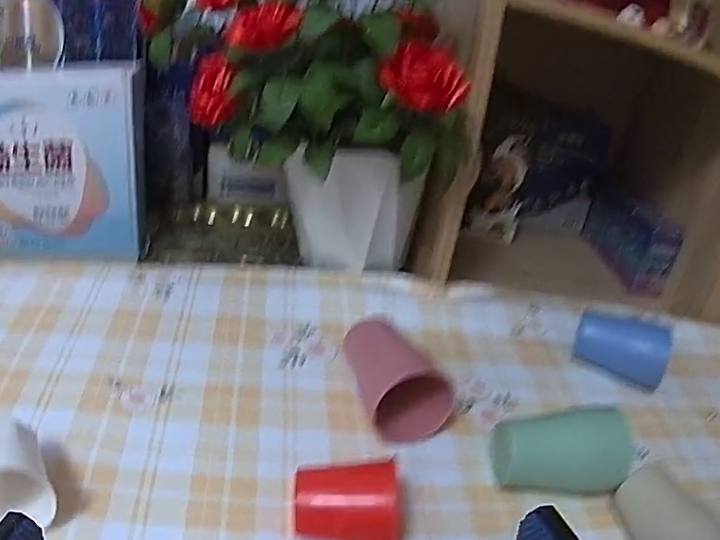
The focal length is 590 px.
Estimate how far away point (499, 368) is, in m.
0.560
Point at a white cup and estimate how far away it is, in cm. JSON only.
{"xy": [8, 479], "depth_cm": 35.5}
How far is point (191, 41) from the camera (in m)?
0.630
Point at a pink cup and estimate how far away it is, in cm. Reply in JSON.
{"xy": [394, 359], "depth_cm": 45.4}
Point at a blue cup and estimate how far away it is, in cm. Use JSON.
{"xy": [632, 351], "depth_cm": 52.6}
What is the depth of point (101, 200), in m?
0.680
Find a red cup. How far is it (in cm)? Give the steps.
Pixel: (352, 505)
Edges: (294, 504), (400, 504)
Size in pixels = 400 - 294 = 106 px
Actual size: about 6.7 cm
Distance = focal length * actual size / size in pixels = 590 * 6.7 / 106 = 37.3 cm
